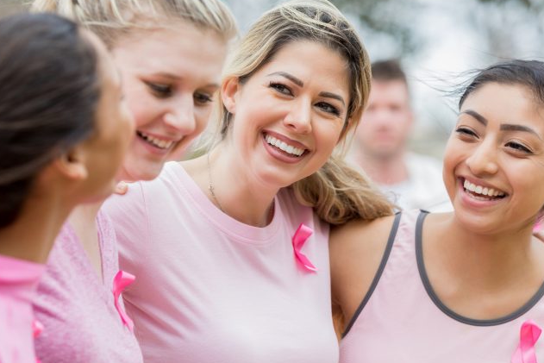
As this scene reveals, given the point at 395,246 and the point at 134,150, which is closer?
the point at 134,150

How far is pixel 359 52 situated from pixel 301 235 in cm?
59

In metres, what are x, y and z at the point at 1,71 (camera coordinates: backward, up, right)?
(-1.31, 0.18, -0.44)

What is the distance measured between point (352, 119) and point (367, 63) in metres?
0.18

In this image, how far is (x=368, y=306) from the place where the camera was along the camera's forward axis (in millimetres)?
2522

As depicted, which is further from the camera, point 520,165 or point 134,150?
point 520,165

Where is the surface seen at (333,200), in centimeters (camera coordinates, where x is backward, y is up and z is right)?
(-263, -6, 20)

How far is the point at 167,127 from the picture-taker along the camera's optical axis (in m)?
1.93

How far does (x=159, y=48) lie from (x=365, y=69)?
838 millimetres

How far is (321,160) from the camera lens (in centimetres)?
242

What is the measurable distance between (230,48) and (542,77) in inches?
36.9

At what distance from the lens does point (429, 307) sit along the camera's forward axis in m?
2.50

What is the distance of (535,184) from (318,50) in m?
0.75

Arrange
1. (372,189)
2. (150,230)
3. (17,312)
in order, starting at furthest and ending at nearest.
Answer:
(372,189) → (150,230) → (17,312)

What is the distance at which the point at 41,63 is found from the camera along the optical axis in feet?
4.38

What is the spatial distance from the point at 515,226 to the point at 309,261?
25.2 inches

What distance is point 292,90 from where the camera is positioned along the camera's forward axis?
7.72ft

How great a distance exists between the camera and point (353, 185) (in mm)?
2672

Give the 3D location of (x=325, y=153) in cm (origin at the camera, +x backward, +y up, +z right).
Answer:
(-241, 8, 16)

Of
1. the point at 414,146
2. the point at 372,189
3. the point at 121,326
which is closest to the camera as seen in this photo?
the point at 121,326

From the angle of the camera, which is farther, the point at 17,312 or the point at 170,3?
the point at 170,3

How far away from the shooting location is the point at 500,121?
2.36m

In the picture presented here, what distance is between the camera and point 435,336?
8.06ft
